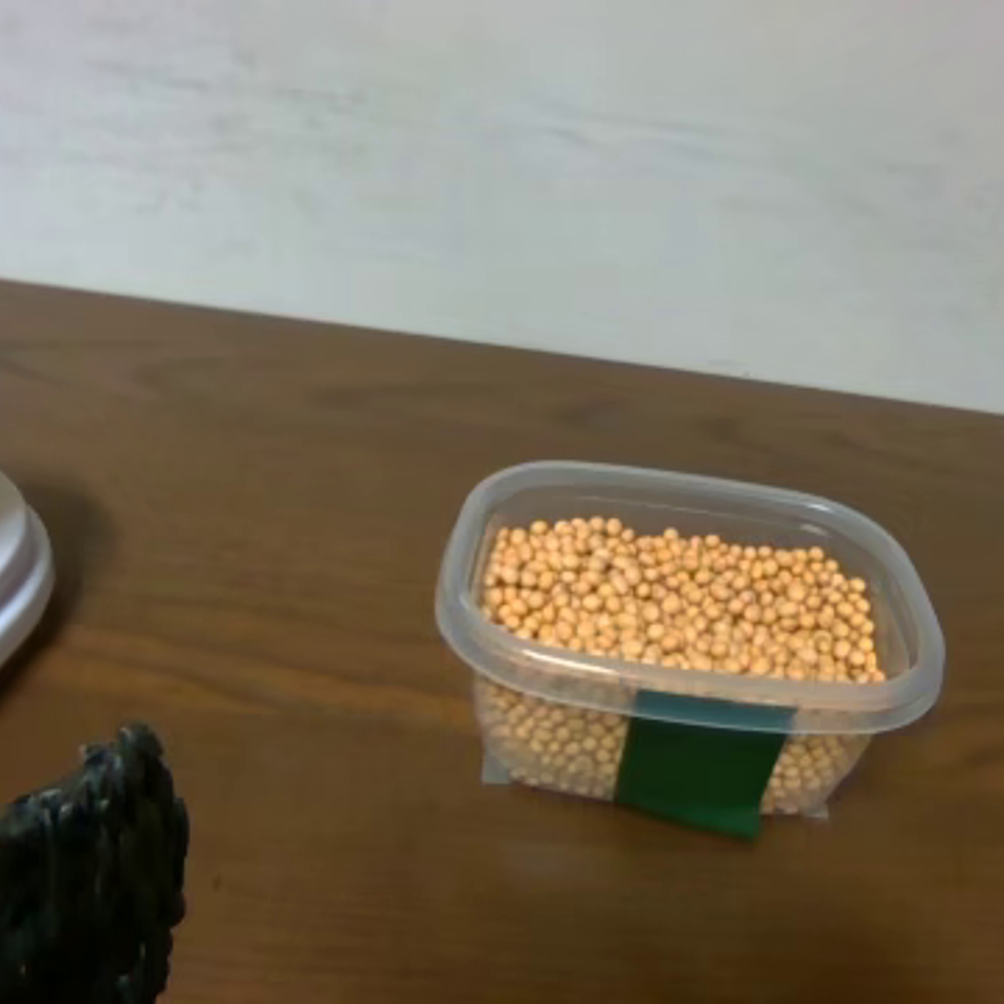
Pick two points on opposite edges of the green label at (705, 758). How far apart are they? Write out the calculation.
Actual span ≈ 4.6 cm
Endpoints: (626, 740), (769, 774)
Span in the image = √((769 - 626)² + (774 - 740)²) = 147 px
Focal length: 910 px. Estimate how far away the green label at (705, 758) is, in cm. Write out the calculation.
Depth = focal length × actual span / span in the image = 910 × 4.6 / 147 = 28.5 cm
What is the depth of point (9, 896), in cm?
7.3
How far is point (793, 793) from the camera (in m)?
0.289
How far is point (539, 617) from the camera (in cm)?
29.5
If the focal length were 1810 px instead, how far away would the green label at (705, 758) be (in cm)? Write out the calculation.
Depth = focal length × actual span / span in the image = 1810 × 4.6 / 147 = 56.6 cm
